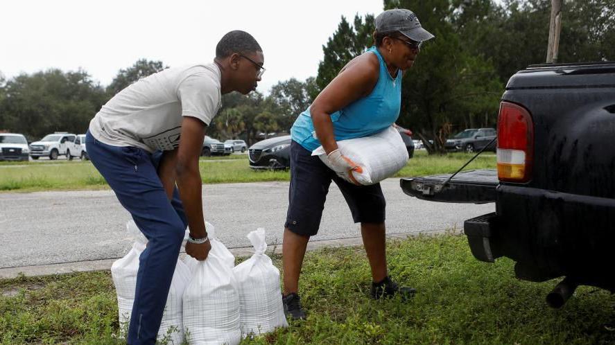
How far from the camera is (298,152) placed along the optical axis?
129 inches

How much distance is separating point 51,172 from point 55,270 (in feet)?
40.6

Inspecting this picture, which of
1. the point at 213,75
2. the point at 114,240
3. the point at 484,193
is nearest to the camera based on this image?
the point at 213,75

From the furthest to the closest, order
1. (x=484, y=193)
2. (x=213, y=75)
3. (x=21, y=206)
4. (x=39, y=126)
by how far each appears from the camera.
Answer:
1. (x=39, y=126)
2. (x=21, y=206)
3. (x=484, y=193)
4. (x=213, y=75)

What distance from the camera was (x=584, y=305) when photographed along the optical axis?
11.0 ft

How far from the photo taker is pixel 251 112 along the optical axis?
71438mm

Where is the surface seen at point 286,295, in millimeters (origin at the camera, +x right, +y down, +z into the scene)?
(-118, 698, 3205)

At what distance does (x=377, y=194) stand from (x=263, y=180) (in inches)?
349

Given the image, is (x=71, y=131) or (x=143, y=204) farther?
(x=71, y=131)

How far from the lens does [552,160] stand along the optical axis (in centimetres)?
225

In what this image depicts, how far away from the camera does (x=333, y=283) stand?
3764mm

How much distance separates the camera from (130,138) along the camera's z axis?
2.59 meters

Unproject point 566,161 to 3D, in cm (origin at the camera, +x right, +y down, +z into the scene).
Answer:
(101, -4, 221)

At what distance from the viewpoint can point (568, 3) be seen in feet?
124

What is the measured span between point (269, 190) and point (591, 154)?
816 cm

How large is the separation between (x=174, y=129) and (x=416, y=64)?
20.3 metres

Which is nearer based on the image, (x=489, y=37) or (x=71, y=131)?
(x=489, y=37)

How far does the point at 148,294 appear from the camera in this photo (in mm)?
2426

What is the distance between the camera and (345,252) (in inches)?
187

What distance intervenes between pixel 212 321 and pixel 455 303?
4.75 ft

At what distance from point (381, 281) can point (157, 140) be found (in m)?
1.69

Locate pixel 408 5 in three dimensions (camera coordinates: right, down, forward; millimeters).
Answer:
(3915, -6520, 22016)

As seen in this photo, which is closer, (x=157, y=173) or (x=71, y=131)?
(x=157, y=173)
